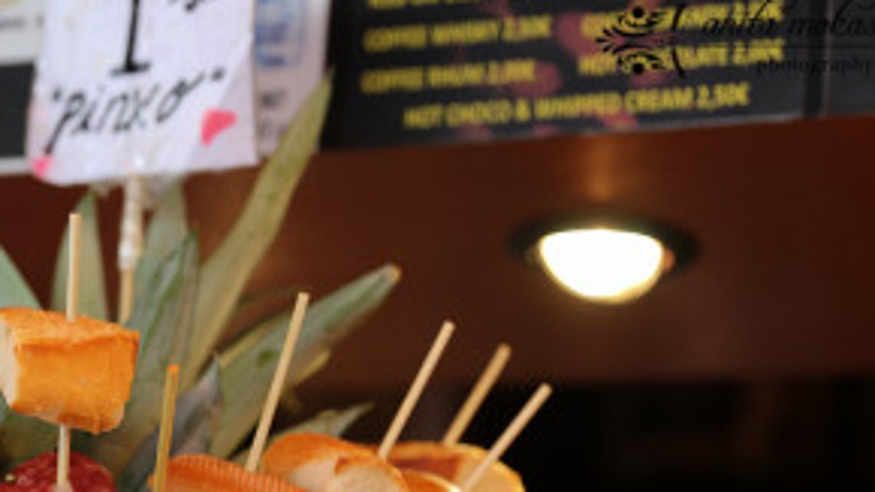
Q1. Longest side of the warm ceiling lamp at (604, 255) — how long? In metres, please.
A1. 0.08

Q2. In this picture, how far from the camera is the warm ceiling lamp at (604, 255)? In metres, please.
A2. 1.61

